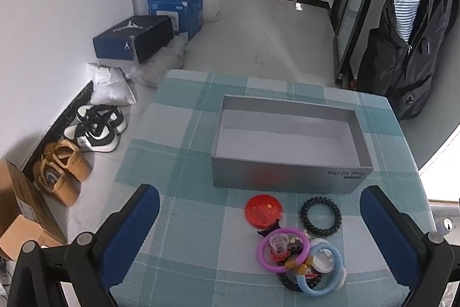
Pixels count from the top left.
Operator: How much distance separates the camera from the grey box?
Robot: about 0.325 m
Operator: Before I do anything, I need to know how wide the grey box is.
Robot: about 0.115 m
Operator: Quick one: depth of the red disc?
Robot: about 0.256 m
